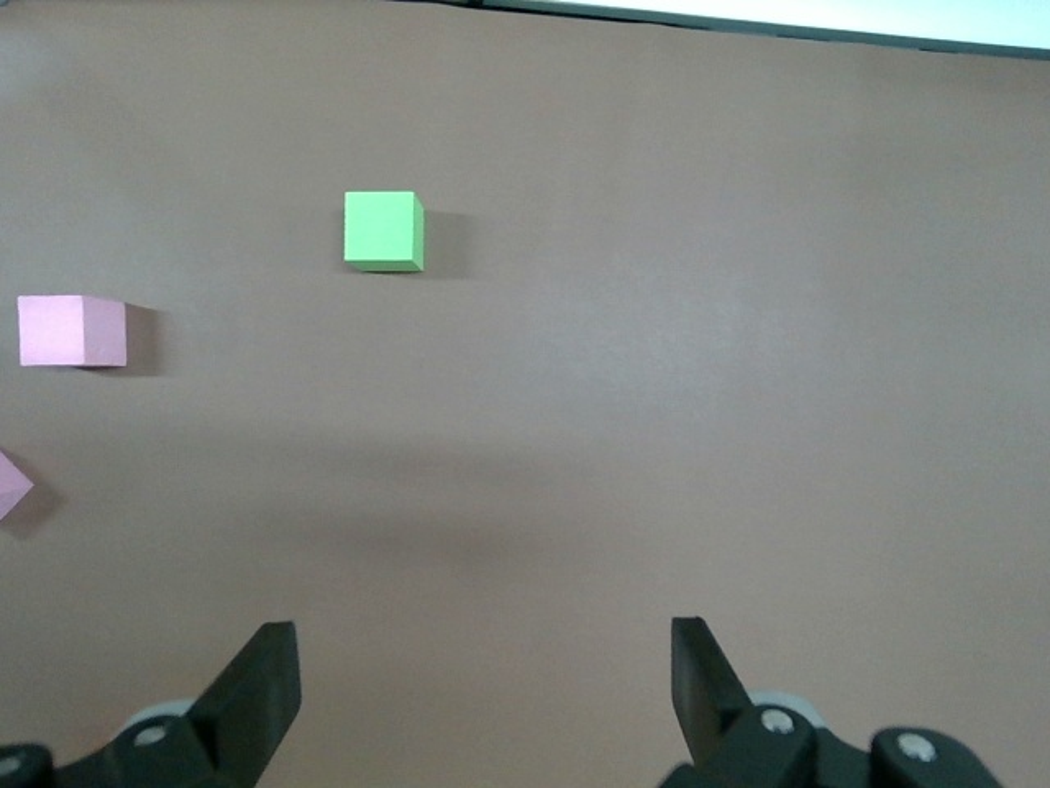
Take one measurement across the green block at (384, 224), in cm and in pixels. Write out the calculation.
Actual size ≈ 6.9 cm
Edges: (384, 192), (384, 271)
Size in the image = 271 - 192 = 79 px
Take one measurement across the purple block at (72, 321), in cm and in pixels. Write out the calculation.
Actual size ≈ 6.2 cm
Edges: (72, 296), (72, 365)
Size in the image = 365 - 296 = 69 px
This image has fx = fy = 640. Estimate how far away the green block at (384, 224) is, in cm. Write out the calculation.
Depth = focal length * actual size / size in the image = 640 * 6.9 / 79 = 55.9 cm
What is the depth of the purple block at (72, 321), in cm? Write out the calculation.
Depth = focal length * actual size / size in the image = 640 * 6.2 / 69 = 57.5 cm
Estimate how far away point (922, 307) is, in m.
0.597
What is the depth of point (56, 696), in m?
0.638
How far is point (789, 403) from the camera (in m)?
0.604
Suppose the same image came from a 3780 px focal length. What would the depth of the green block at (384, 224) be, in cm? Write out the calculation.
Depth = focal length * actual size / size in the image = 3780 * 6.9 / 79 = 330.2 cm
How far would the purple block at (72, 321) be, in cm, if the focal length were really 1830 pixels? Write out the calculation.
Depth = focal length * actual size / size in the image = 1830 * 6.2 / 69 = 164.4 cm
